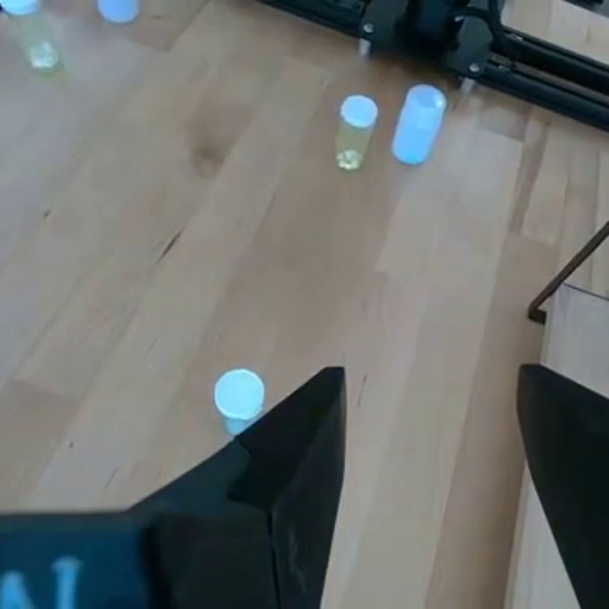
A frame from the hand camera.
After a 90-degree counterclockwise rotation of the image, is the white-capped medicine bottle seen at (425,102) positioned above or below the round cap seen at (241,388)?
above

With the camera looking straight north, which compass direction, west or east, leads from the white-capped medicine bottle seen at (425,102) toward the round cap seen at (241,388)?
west

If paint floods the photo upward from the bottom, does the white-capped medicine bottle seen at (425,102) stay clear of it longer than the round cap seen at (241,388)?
yes

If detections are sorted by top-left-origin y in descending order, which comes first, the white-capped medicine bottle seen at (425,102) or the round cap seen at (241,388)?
the round cap

